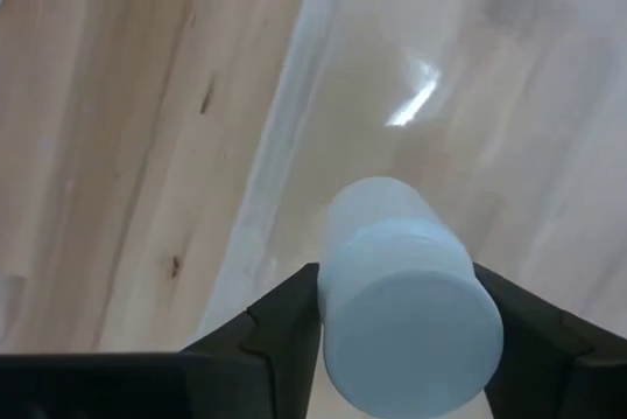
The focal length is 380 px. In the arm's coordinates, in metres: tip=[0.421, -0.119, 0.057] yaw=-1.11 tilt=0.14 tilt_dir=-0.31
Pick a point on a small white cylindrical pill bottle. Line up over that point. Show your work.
Small white cylindrical pill bottle: pixel (401, 308)
Spot straight below the gripper: (392, 276)
Offset right in the image ≈ -0.005 m (as if seen from straight overhead; perspective puts the point's pixel right of the landing spot)
Offset up in the image ≈ 0.010 m (as if seen from straight overhead; perspective puts the point's pixel below the landing spot)
Image right, in the arm's axes = (cos(yaw), sin(yaw)) = (cos(-1.11), sin(-1.11)) = (0.445, -0.896)
Image up, in the arm's axes = (-sin(yaw), cos(yaw)) = (0.896, 0.445)
Move = offset right × image right + offset up × image up = -0.005 × (0.445, -0.896) + 0.010 × (0.896, 0.445) = (0.007, 0.009) m
Target = tip + move = (0.421, -0.119) + (0.007, 0.009) = (0.428, -0.110) m
Length of the move = √(0.007² + 0.009²) = 0.011 m
Lined up to begin with (within 0.02 m)? 0.011 < 0.02, so yes
